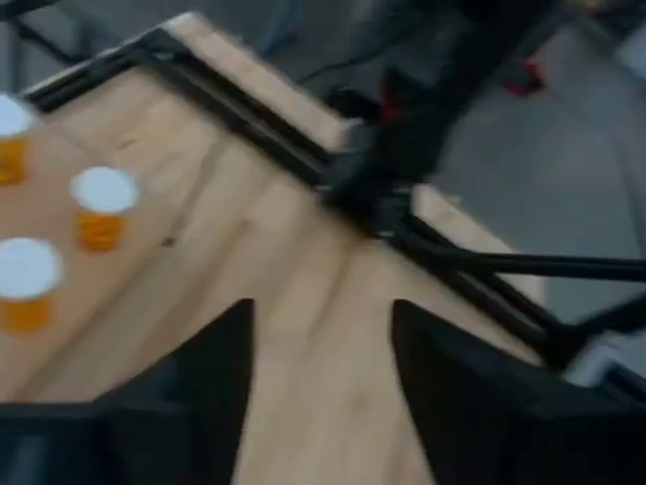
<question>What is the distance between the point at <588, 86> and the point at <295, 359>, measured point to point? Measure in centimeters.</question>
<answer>516.3</answer>
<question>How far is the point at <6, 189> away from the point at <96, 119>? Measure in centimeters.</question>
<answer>17.3</answer>
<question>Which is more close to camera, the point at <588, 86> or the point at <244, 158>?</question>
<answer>point at <244, 158></answer>
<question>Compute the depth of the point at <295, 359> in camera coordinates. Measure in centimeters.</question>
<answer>46.2</answer>
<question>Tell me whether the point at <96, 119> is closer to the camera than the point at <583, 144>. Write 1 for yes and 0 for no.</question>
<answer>1</answer>
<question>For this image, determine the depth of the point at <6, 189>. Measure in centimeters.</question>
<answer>35.5</answer>
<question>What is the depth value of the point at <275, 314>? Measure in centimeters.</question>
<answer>47.8</answer>
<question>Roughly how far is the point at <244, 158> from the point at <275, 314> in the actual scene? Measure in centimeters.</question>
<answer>22.8</answer>
